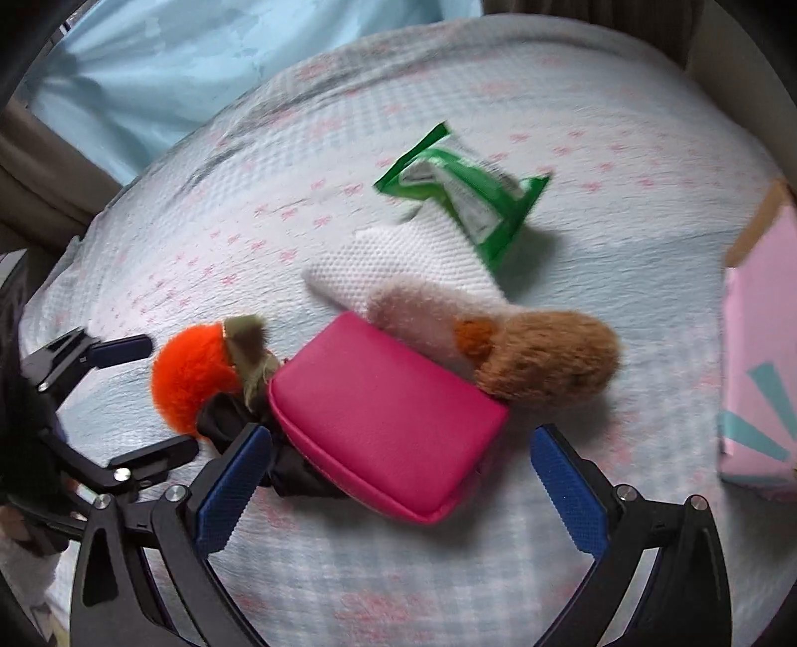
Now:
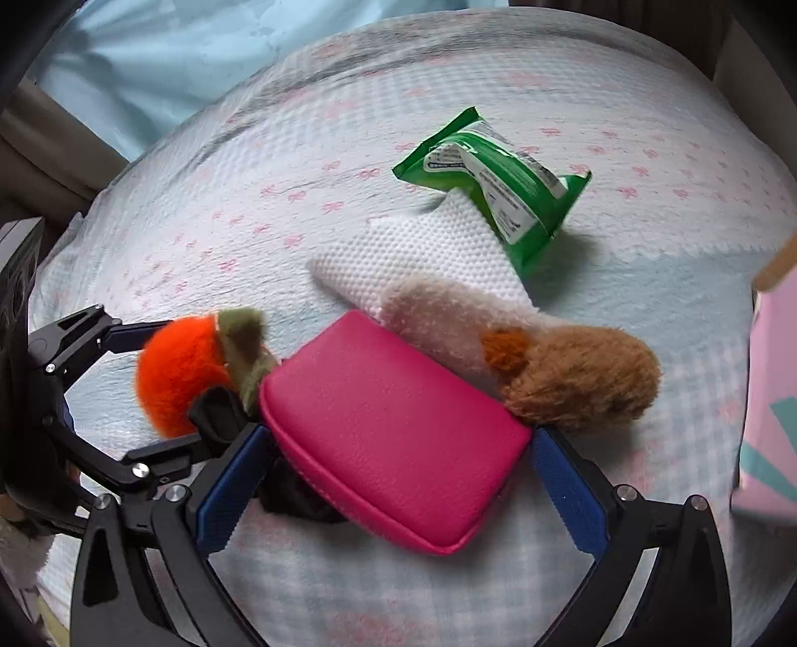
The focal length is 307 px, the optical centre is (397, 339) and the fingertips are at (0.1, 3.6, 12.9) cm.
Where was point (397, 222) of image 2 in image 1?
[379, 232]
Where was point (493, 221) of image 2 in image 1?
[463, 224]
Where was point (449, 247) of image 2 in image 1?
[425, 251]
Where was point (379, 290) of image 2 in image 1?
[366, 293]
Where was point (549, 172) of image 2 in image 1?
[510, 177]
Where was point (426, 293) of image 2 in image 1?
[403, 293]
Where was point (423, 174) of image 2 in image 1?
[400, 188]
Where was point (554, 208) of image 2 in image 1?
[515, 209]
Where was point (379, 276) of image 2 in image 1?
[366, 281]
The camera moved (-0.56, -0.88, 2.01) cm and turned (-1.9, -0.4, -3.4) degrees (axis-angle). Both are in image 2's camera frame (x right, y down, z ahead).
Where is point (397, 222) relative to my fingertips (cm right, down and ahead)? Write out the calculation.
In image 1: (379, 232)
Lens distortion: small
Without the rotation = (379, 232) rotated by (1.9, 0.4, 3.4) degrees = (388, 220)
Disparity in x = 388 − 397 = -9 px, too small to triangulate
Depth ≈ 16.5 cm
Right of the camera ≈ 0.0 cm
Down from the camera ≈ -6.7 cm
Offset = (right, down, depth) − fingertips = (0.0, -6.7, 16.5) − (0.1, 3.6, 12.9) = (-0.1, -10.3, 3.6) cm
Would the fingertips close on that exact spot? no
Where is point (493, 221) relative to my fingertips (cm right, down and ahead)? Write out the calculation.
In image 1: (463, 224)
Lens distortion: too large to triangulate
Depth ≈ 13.9 cm
Right of the camera ≈ 4.8 cm
Down from the camera ≈ -5.9 cm
Offset = (right, down, depth) − fingertips = (4.8, -5.9, 13.9) − (0.1, 3.6, 12.9) = (4.7, -9.5, 1.0) cm
Would the fingertips close on that exact spot? no
